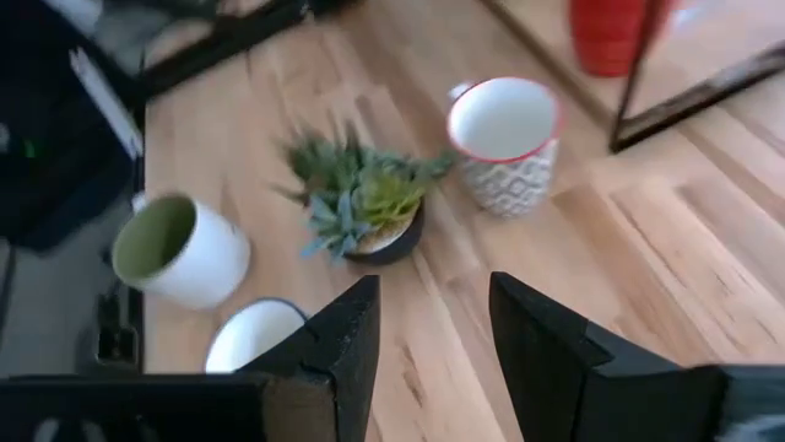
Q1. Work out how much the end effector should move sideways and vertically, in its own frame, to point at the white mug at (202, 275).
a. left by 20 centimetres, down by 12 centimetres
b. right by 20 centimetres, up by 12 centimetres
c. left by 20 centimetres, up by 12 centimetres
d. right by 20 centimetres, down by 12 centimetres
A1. a. left by 20 centimetres, down by 12 centimetres

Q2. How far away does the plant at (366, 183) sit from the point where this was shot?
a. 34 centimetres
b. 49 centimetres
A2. a. 34 centimetres

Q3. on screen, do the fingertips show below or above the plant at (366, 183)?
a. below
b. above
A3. a. below

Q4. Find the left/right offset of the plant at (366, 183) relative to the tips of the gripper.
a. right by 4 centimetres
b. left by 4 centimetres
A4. b. left by 4 centimetres

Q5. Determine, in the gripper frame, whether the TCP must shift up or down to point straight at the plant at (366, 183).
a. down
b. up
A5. a. down

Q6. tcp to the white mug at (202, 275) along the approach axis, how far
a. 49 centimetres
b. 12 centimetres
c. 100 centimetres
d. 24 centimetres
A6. d. 24 centimetres

